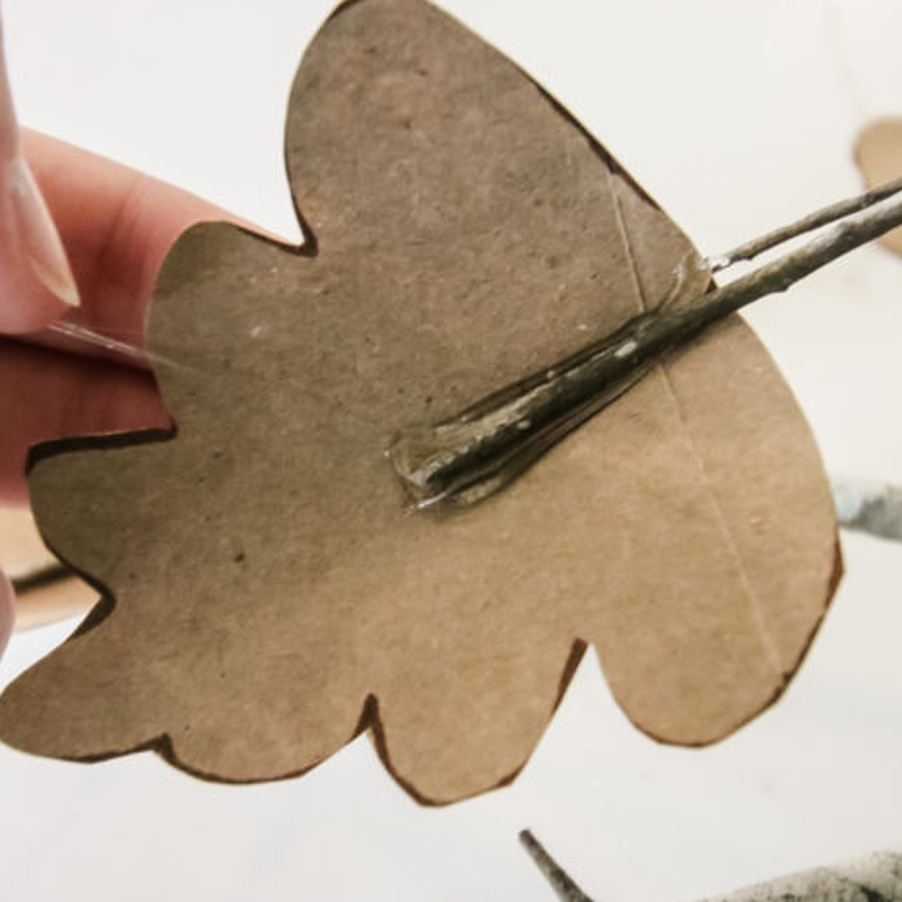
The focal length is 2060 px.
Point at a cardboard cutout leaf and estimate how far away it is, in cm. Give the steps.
Position in the image: (322, 511)
Endpoints: (61, 755), (668, 225)
Span in pixels = sqrt((668 - 61)^2 + (755 - 225)^2) = 806 px
Real span ≈ 4.9 cm
Depth = focal length * real span / span in pixels = 2060 * 4.9 / 806 = 12.5 cm
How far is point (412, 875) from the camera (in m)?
0.20
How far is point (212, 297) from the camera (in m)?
0.13
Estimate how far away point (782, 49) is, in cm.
25.0
